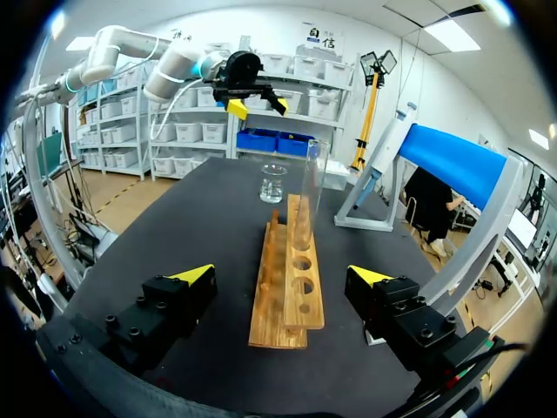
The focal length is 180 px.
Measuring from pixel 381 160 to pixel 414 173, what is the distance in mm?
1527

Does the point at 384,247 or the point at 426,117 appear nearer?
the point at 384,247

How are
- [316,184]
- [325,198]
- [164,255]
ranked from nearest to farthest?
1. [316,184]
2. [164,255]
3. [325,198]

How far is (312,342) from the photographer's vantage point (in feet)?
0.582

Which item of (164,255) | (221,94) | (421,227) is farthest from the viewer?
(421,227)

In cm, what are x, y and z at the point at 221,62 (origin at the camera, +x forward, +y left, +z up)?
(32.3, 14.4, 33.4)

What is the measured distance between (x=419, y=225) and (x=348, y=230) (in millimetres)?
1416

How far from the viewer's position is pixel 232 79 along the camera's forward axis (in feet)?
1.015

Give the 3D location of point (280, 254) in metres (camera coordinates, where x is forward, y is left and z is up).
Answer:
(0.294, 0.002, -0.084)

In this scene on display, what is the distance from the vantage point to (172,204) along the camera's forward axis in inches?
15.72

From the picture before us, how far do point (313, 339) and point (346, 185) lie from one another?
0.563m

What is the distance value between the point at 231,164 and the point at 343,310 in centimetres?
64.4

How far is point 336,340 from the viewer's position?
0.587 ft

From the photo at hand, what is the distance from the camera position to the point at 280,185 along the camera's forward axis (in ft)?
1.505

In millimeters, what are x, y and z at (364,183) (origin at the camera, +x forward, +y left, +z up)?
(370, -178, 44)

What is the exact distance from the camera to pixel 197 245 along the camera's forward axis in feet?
0.992

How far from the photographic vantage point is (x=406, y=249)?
0.357m

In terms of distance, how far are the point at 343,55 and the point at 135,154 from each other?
3.371 m

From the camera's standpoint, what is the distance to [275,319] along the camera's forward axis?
19.3cm

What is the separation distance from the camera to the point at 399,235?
1.338 feet

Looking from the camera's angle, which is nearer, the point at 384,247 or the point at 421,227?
the point at 384,247

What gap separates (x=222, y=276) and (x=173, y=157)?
226.0cm

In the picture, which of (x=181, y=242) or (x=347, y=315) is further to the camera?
(x=181, y=242)
